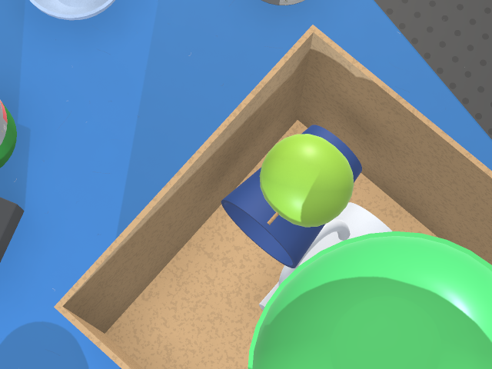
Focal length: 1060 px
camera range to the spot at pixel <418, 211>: 0.900m
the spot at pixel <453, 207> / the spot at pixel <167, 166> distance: 0.259m
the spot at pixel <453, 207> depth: 0.824m
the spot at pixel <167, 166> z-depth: 0.938m
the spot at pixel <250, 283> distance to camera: 0.912m
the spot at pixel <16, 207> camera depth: 0.901m
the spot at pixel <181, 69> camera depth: 0.958m
